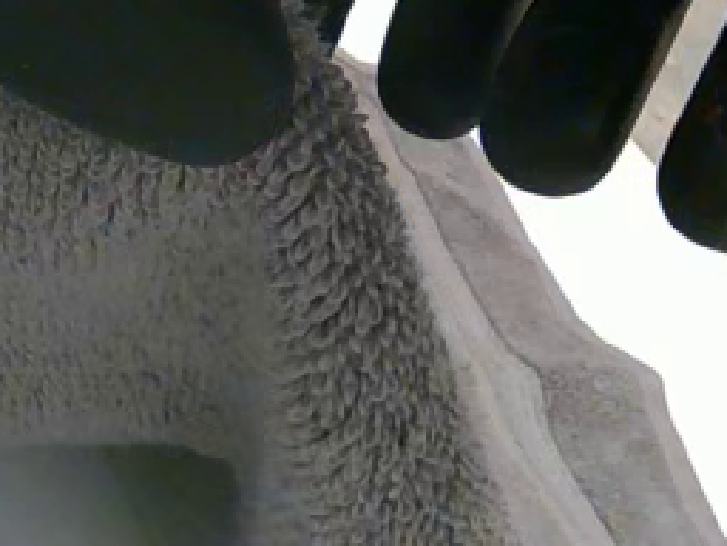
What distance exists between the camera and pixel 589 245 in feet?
1.83

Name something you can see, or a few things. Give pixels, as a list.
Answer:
- towel (319, 373)

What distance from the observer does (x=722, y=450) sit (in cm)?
48.2

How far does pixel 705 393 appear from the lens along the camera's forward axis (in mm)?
517

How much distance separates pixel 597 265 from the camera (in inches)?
21.52
